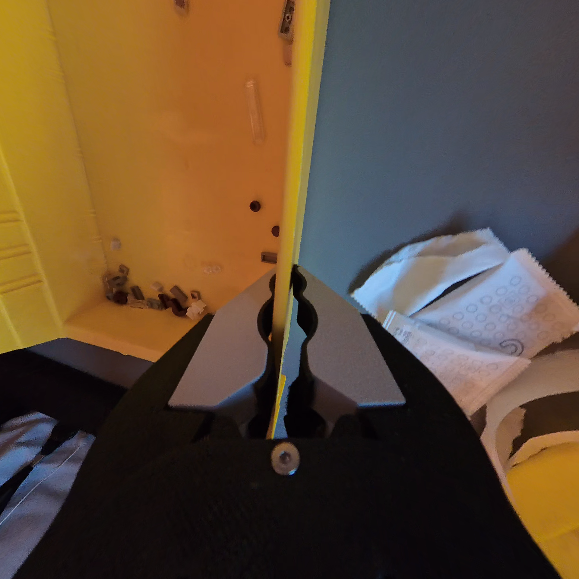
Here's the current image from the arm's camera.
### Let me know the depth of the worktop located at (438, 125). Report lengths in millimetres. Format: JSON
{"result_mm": 136}

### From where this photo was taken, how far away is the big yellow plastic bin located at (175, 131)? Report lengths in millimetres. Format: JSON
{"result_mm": 168}

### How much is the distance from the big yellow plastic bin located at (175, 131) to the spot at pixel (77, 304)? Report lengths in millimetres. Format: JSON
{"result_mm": 170}

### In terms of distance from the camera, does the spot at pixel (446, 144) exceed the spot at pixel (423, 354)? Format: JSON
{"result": false}

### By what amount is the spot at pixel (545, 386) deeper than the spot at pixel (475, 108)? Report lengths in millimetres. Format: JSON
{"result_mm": 21}

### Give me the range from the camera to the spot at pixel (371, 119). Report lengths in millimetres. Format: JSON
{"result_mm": 142}

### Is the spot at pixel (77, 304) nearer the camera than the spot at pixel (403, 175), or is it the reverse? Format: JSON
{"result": "spot at pixel (403, 175)"}

